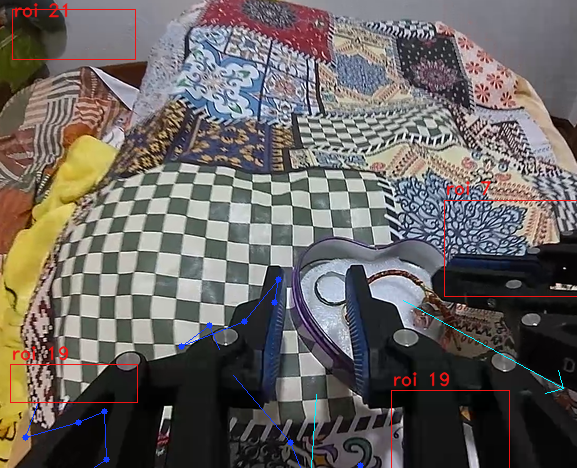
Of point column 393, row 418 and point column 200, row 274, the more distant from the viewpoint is point column 200, row 274.
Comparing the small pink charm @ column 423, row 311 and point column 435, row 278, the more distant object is the small pink charm @ column 423, row 311.
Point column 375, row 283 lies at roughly 18.7 cm from the camera.
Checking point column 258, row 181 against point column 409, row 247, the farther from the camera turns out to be point column 258, row 181.
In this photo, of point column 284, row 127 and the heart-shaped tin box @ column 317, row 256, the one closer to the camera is the heart-shaped tin box @ column 317, row 256.
